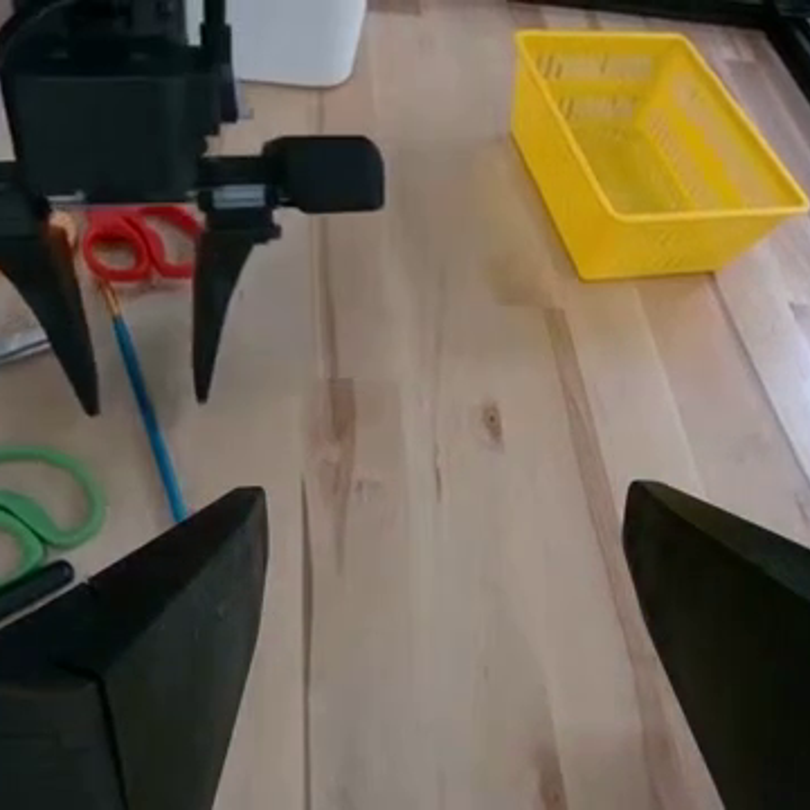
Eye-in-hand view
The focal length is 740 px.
If the camera's axes are x right, y down, z forward, what are the coordinates of the red scissors relative to the camera, in centimetres? -> (-13.1, -8.1, 35.0)
